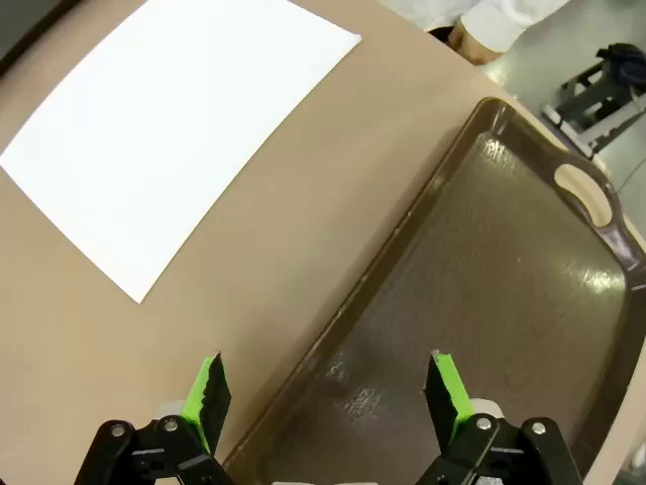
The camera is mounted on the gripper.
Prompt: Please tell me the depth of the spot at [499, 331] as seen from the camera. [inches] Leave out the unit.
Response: 10.3

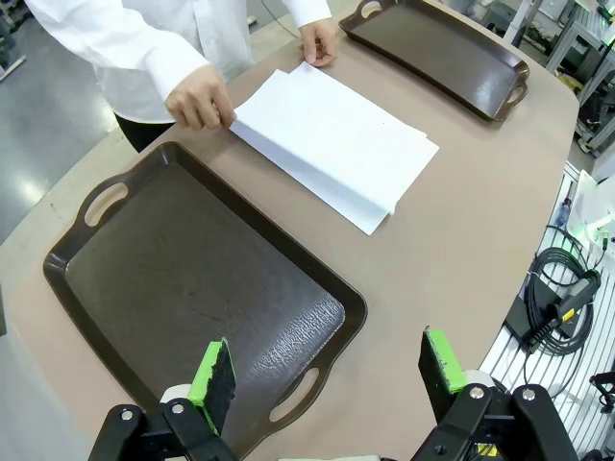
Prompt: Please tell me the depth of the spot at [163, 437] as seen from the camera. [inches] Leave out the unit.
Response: 3.4

